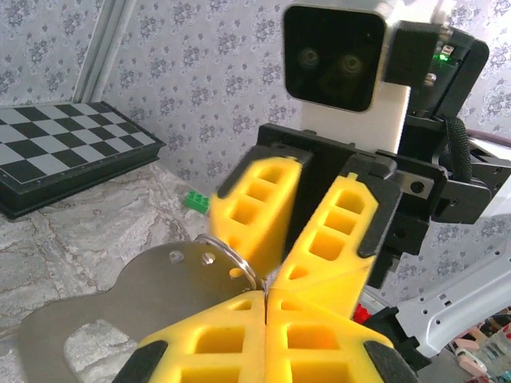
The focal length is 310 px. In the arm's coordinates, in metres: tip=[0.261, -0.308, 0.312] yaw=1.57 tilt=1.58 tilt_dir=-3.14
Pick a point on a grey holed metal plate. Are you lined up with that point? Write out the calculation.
Grey holed metal plate: pixel (174, 281)
Spot straight below the gripper: below the image
Error right in the image ≈ -0.026 m
Error up in the image ≈ 0.012 m
Image right, in the arm's axes = (cos(yaw), sin(yaw)) = (cos(1.57), sin(1.57)) = (0.001, 1.000)
Image up, in the arm's axes = (-sin(yaw), cos(yaw)) = (-1.000, 0.001)
Move = error right × image right + error up × image up = -0.026 × (0.001, 1.000) + 0.012 × (-1.000, 0.001) = (-0.012, -0.026) m
New position = tip + move = (0.261, -0.308) + (-0.012, -0.026) = (0.249, -0.334) m
Distance to move = √((-0.012)² + (-0.026)²) = 0.029 m
Lined up (within 0.02 m)? 0.029 ≥ 0.02, so no
